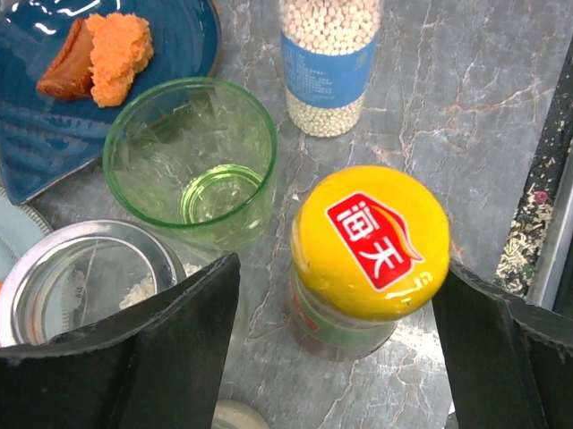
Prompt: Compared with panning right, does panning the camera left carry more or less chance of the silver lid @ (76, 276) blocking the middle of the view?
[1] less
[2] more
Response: 2

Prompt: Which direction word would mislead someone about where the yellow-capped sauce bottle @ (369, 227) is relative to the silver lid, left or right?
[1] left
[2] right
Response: 1

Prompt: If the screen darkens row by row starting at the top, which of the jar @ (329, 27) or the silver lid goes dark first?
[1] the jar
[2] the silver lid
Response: 1

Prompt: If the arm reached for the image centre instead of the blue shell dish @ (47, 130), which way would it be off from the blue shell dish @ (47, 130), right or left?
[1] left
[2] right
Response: 2

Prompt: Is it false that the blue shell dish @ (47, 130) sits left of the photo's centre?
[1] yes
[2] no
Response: 2

